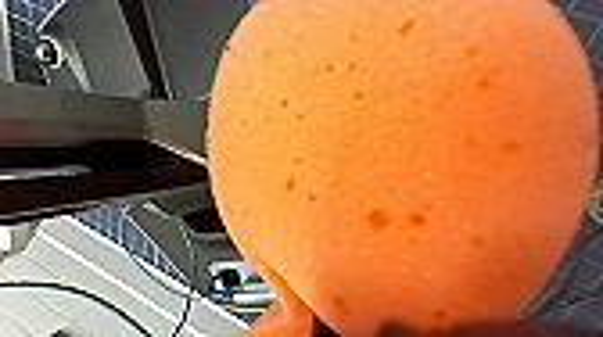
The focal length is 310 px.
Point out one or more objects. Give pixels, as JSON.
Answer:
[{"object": "sponge", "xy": [403, 163]}]

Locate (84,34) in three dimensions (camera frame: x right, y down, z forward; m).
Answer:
(-0.316, -0.209, 0.471)

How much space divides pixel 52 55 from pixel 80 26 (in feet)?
0.249

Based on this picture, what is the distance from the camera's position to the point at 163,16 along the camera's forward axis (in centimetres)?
44.5

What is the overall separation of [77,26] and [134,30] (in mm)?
102

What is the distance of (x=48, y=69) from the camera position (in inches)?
20.12

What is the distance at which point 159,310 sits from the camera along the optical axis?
1195 mm

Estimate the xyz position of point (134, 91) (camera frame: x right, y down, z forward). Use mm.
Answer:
(-232, -118, 458)

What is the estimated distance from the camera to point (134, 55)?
0.444m

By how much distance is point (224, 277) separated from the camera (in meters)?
0.480

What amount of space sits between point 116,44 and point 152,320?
3.452ft

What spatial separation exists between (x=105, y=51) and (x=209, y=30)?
175mm

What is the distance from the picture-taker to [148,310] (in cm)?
118.4

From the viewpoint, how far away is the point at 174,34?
17.36 inches

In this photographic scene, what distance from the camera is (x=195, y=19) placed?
1.378 ft
